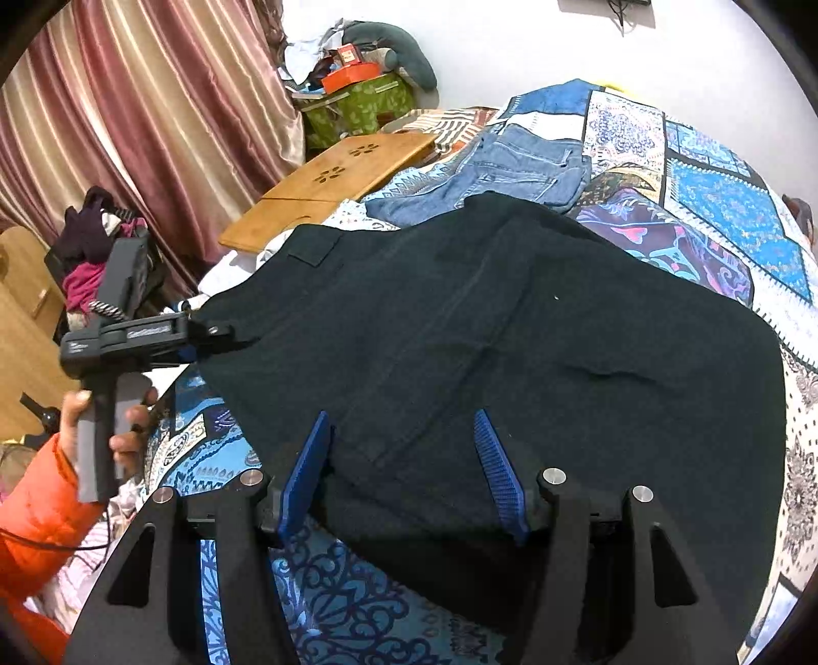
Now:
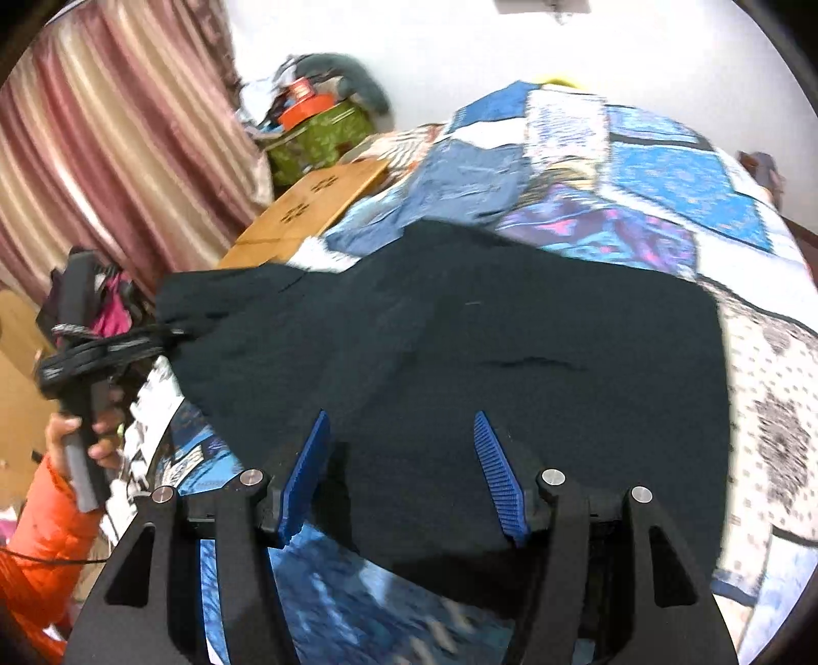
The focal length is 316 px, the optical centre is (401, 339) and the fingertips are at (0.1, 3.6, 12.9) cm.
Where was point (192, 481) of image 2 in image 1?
[193, 463]
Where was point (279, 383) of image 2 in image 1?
[303, 363]
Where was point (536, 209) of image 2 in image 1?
[608, 209]
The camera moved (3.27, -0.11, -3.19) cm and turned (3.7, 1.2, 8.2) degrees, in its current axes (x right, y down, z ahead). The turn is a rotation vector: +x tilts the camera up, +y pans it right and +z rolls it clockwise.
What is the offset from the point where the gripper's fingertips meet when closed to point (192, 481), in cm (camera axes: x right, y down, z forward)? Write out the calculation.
Match in image 1: (193, 463)
Lens distortion: too large to triangulate
Depth by eye ~ 16.6 cm
Right of the camera ~ -14.4 cm
Down from the camera ~ 9.8 cm
Offset = (right, down, depth) - fingertips = (-14.4, 9.8, 16.6) - (0.1, 3.6, 12.9) = (-14.5, 6.2, 3.7) cm
Between the fingers? no
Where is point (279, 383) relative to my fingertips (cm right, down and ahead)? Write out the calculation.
Match in image 1: (303, 363)
Lens distortion: too large to triangulate
Depth by eye ~ 17.9 cm
Right of the camera ~ -7.3 cm
Down from the camera ~ 2.7 cm
Offset = (right, down, depth) - fingertips = (-7.3, 2.7, 17.9) - (0.1, 3.6, 12.9) = (-7.4, -0.9, 5.0) cm
Between the fingers? no
